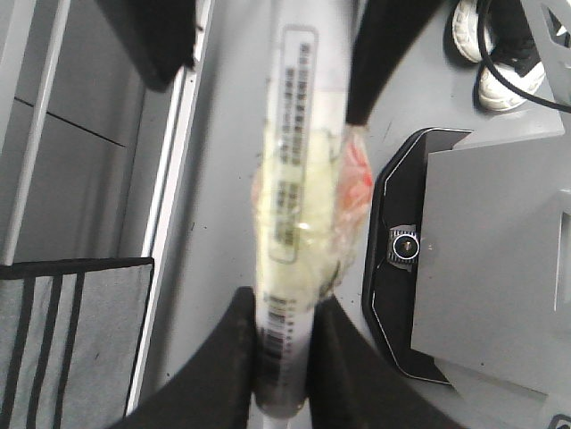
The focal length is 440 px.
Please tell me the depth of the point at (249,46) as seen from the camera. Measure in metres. 1.109
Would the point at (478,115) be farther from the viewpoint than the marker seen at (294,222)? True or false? True.
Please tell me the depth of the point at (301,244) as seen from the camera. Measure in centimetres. 8.8
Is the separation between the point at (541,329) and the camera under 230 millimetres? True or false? False.
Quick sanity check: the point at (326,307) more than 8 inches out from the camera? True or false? False.
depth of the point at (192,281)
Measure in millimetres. 1054
